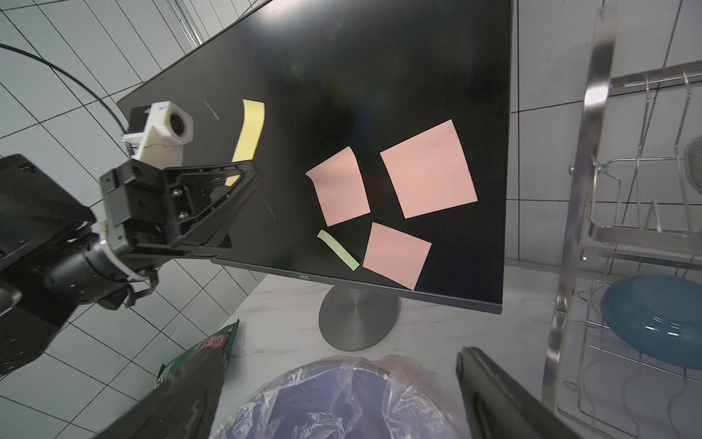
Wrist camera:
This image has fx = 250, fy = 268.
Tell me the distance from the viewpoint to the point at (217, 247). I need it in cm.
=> 23.3 centimetres.
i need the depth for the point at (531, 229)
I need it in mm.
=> The camera is 486 millimetres from the point at (531, 229).
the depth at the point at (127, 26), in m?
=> 0.606 metres from the camera.
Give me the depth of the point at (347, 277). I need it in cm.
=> Roughly 40.4 centimetres from the viewpoint.
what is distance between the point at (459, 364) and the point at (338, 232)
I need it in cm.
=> About 26.6 centimetres apart.
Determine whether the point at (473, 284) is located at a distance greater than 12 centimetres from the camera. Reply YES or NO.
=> YES.
